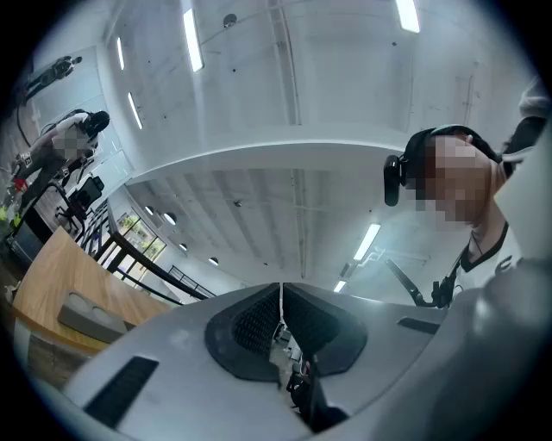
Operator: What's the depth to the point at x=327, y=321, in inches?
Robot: 2.3 inches
